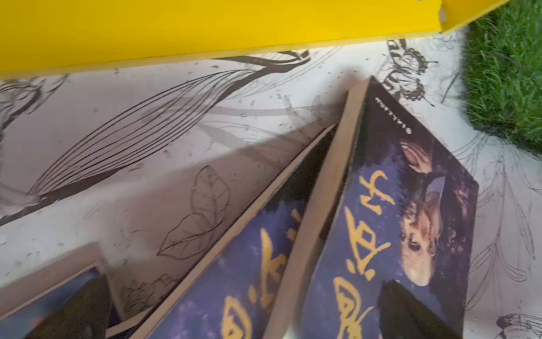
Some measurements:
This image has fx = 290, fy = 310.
distance from the point at (205, 221) to the point at (533, 75)?
[a] 329 mm
[b] 161 mm
[c] 673 mm
Answer: [a] 329 mm
Give me the range from the camera to the point at (21, 85).
[a] 294 mm
[b] 108 mm
[c] 178 mm
Answer: [c] 178 mm
Which object has the greater depth, the point at (205, 221) or the point at (533, 75)?
[a] the point at (533, 75)
[b] the point at (205, 221)
Answer: [a] the point at (533, 75)
